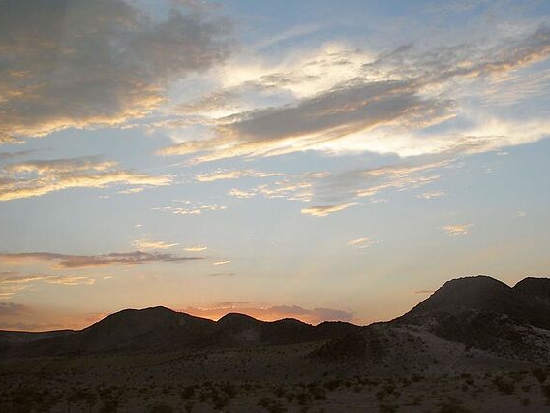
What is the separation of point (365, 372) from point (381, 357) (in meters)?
4.59

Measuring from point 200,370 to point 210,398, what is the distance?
31.6 meters

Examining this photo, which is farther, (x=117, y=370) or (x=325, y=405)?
(x=117, y=370)

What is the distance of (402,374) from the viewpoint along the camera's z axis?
184ft

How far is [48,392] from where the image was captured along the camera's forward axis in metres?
52.0

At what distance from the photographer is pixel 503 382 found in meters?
32.2

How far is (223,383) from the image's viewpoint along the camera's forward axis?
55.3 metres

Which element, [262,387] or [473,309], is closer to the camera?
[262,387]

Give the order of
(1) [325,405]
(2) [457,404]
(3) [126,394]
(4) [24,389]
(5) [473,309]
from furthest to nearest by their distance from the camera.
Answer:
(5) [473,309], (4) [24,389], (3) [126,394], (1) [325,405], (2) [457,404]

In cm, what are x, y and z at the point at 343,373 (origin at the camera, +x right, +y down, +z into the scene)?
(676, 1653, 5874)

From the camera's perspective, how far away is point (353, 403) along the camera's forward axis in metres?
31.2

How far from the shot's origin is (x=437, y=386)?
3771 centimetres

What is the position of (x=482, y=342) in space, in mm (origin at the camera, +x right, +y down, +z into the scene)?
(23876, 15653, 67752)

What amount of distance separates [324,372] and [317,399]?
2681 centimetres

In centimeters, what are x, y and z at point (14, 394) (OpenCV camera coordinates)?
(-2170, 1560, 5033)

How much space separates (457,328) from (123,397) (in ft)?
149

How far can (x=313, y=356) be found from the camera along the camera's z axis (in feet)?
221

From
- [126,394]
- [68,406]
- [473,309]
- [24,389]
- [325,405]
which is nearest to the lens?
[325,405]

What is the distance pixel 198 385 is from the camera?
53.7 meters

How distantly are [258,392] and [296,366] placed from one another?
22659 mm

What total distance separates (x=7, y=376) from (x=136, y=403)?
171 ft

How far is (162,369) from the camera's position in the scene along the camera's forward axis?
73045 mm

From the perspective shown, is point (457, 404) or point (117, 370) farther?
point (117, 370)
